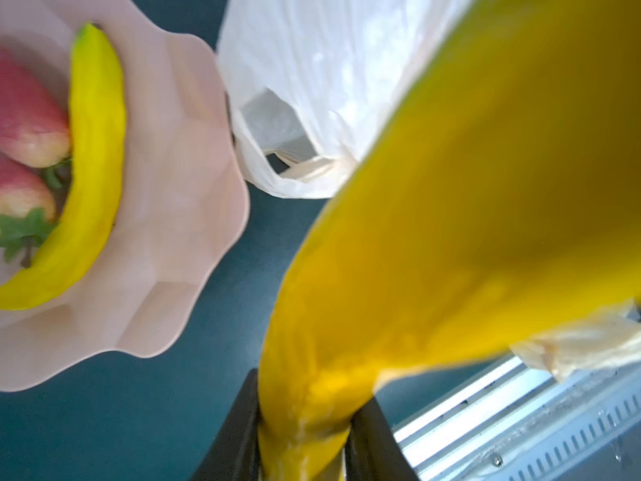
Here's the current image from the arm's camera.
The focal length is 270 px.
Input: How far away does the wavy-edged pink dish located at [175, 233] sit from the point where this was shot?
Output: The distance between the camera and the wavy-edged pink dish located at [175, 233] comes out to 8.0 in.
Input: So is the surface at [246, 310] further from the camera than 4 in, would you say? Answer yes or no.
Output: yes
Input: Which is nearer to the camera, would you say: the surface at [169, 108] or the surface at [117, 421]?
Output: Between the surface at [169, 108] and the surface at [117, 421], the one that comes first in depth is the surface at [169, 108].
Input: How far is the surface at [18, 23] from me, looking through this camera?
Output: The surface at [18, 23] is at a depth of 6.4 in.
Input: Estimate the depth separation of the surface at [243, 305] relative to the surface at [87, 201].
Output: Relative to the camera, the surface at [243, 305] is deeper than the surface at [87, 201] by 2.3 in.
Input: So how far is the surface at [246, 310] from the wavy-edged pink dish located at [175, 233]?
Output: distance from the surface at [246, 310] to the wavy-edged pink dish located at [175, 233] is roughly 3.4 in
